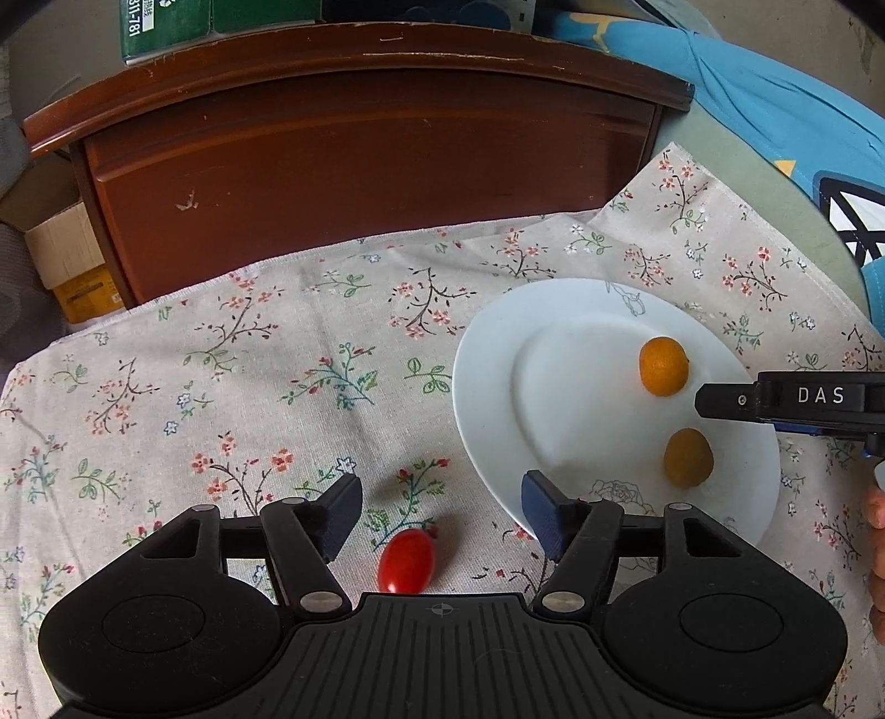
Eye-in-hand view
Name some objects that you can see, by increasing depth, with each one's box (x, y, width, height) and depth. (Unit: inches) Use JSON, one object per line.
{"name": "red cherry tomato", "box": [378, 529, 57, 65], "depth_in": 5.6}
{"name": "brown wooden headboard", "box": [25, 23, 667, 283], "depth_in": 7.5}
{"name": "white plate", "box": [452, 279, 328, 265], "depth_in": 8.8}

